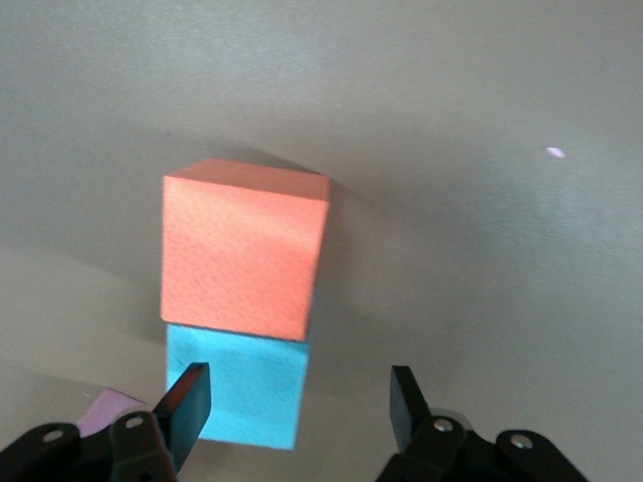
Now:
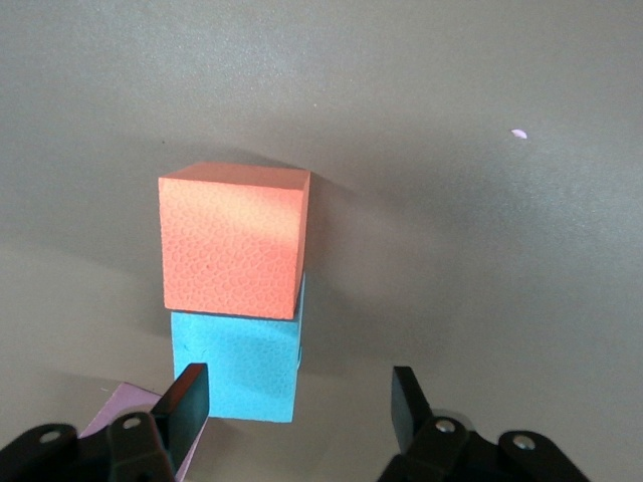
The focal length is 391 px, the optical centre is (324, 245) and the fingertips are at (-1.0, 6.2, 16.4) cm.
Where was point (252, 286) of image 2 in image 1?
[261, 302]
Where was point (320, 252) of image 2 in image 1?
[330, 263]
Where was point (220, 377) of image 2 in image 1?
[217, 397]
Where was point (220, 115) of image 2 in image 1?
[234, 109]
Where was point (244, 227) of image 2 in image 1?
[257, 237]
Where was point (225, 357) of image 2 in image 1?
[224, 376]
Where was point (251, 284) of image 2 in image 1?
[260, 300]
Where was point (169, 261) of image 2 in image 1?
[170, 269]
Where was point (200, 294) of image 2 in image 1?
[202, 308]
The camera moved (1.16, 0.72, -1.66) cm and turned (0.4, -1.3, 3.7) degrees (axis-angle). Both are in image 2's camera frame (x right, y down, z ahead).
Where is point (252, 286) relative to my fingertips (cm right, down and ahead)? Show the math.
Same point in image 1: (261, 302)
Lens distortion: small
With the camera's turn undone = (261, 302) rotated by (-0.4, 1.3, -3.7) degrees = (274, 308)
Shift in x = 274 - 252 = 22 px
Pixels from centre = 274 - 324 = -50 px
Depth = (focal length * move right - pixels from centre * move ahead) / shift = (391 * 1.16 - (-50) * (-1.66)) / 22 = (453.56 - 83) / 22 = 370.56 / 22 = 16.8 cm
Right of the camera = (x - centre x) * depth / focal length = (252 - 324) * 16.8 / 391 = -3.1 cm
Down from the camera = (y - centre y) * depth / focal length = (286 - 245) * 16.8 / 391 = 1.8 cm
From the fingertips = (right, down, depth) - fingertips = (-3.1, 1.8, 16.8) - (-1.0, 6.2, 16.4) = (-2.1, -4.4, 0.4) cm
Between the fingers? no
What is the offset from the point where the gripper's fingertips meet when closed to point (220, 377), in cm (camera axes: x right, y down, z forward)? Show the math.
Same point in image 1: (217, 397)
Lens distortion: small
With the camera's turn undone = (217, 397) rotated by (-0.4, 1.3, -3.7) degrees = (236, 406)
Shift in y = 406 - 377 = 29 px
Pixels from centre = 406 - 245 = 161 px
Depth = (focal length * move down - pixels from centre * move ahead) / shift = (391 * 0.72 - 161 * (-1.66)) / 29 = (281.52 - (-267.26)) / 29 = 548.78 / 29 = 18.9 cm
Right of the camera = (x - centre x) * depth / focal length = (220 - 324) * 18.9 / 391 = -5.0 cm
Down from the camera = (y - centre y) * depth / focal length = (377 - 245) * 18.9 / 391 = 6.4 cm
From the fingertips = (right, down, depth) - fingertips = (-5.0, 6.4, 18.9) - (-1.0, 6.2, 16.4) = (-4.0, 0.2, 2.5) cm
Between the fingers? no
